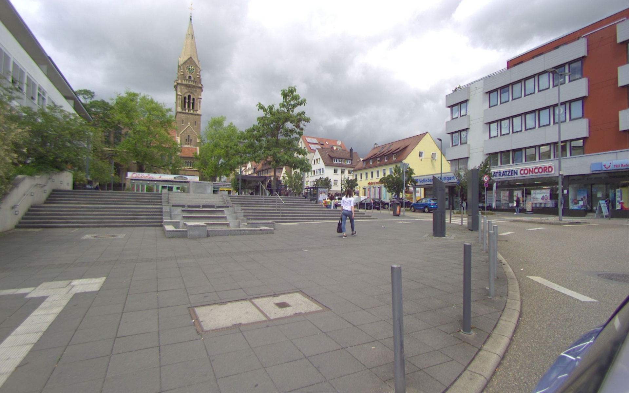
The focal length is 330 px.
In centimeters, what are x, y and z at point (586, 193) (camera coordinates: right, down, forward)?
(2338, 2, 2753)

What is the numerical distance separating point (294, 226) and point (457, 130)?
3637cm

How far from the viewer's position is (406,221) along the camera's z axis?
17878 mm

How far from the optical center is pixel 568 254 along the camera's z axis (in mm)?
8471

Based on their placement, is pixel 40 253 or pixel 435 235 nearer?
pixel 40 253

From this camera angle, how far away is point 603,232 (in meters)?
13.3

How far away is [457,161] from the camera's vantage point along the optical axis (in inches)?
1698

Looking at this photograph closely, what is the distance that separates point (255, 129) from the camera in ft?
75.0

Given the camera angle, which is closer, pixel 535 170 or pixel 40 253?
pixel 40 253

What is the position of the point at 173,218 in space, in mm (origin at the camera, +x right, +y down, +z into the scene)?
(-6548, 1168, 15538)

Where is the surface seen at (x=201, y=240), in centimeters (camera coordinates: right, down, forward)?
(-339, 144, 1012)

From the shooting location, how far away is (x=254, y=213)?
17.6 metres

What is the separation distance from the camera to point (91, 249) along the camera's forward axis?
829 centimetres

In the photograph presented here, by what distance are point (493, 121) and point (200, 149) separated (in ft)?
185

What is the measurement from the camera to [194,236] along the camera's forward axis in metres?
10.9

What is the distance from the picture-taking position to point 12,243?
29.6ft

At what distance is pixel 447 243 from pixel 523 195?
91.2 feet

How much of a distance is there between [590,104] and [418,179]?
17.7 meters

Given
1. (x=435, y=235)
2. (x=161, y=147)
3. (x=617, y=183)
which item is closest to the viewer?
(x=435, y=235)

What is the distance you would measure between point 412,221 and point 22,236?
55.4 feet

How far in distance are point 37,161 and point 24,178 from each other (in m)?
3.99

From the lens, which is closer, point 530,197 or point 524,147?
point 530,197

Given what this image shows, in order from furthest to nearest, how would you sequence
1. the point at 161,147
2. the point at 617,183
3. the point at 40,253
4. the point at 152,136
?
the point at 161,147
the point at 152,136
the point at 617,183
the point at 40,253
